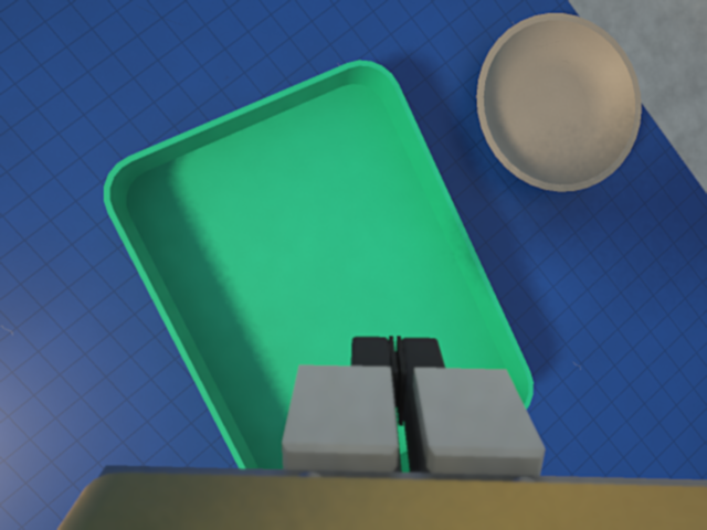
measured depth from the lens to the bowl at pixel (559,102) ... 22.4 cm.
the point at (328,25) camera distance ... 21.2 cm.
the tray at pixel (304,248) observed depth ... 20.8 cm.
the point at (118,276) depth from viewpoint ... 19.9 cm.
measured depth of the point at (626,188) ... 23.4 cm.
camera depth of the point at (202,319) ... 20.1 cm.
